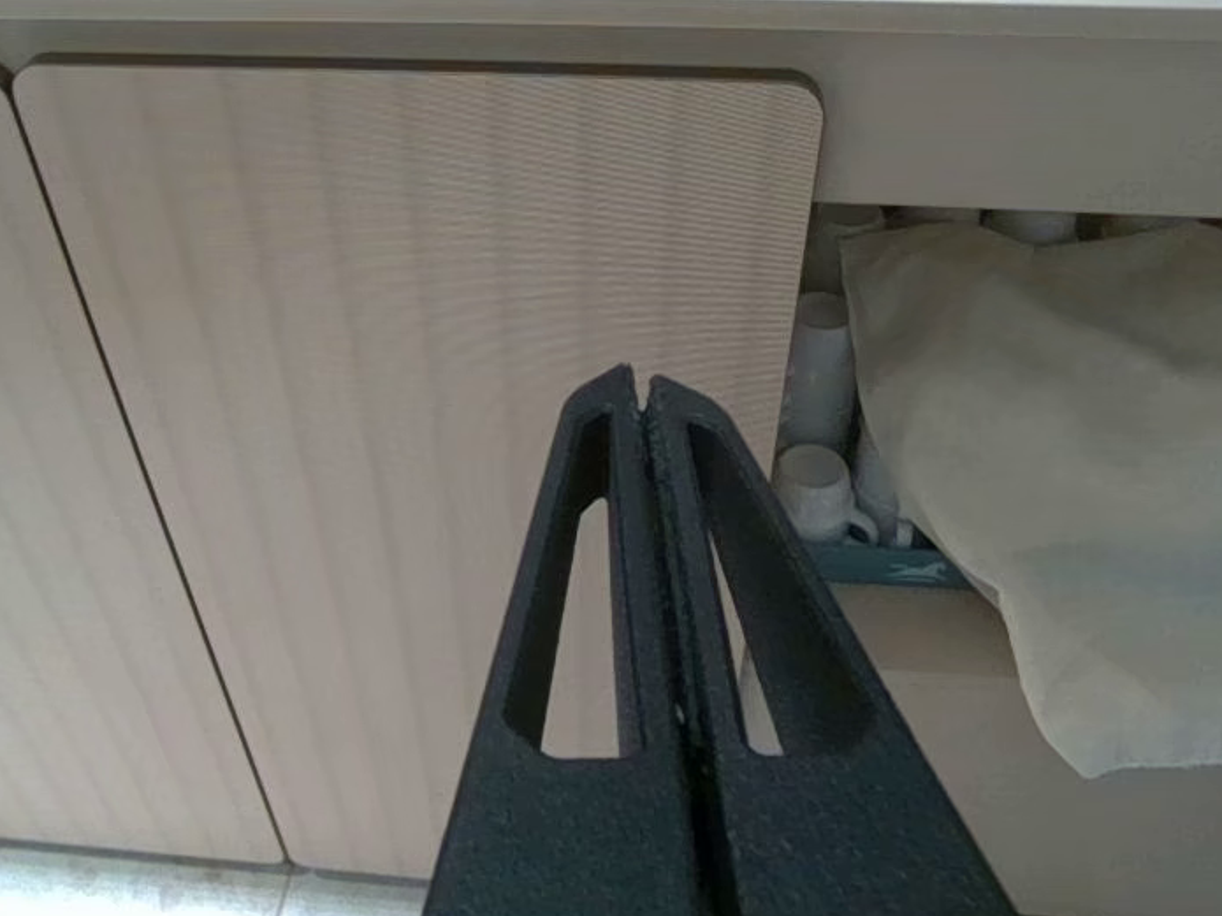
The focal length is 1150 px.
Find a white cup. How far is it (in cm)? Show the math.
Pixel: (811, 470)
Opposite edges: (794, 448), (841, 540)
Apparent size = sqrt((841 - 794)^2 + (540 - 448)^2) = 103 px
True size: about 8.0 cm
Distance from the camera = focal length * true size / apparent size = 1150 * 8.0 / 103 = 89.3 cm
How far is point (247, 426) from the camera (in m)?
0.723
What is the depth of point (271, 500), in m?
0.766
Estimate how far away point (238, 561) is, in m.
0.814
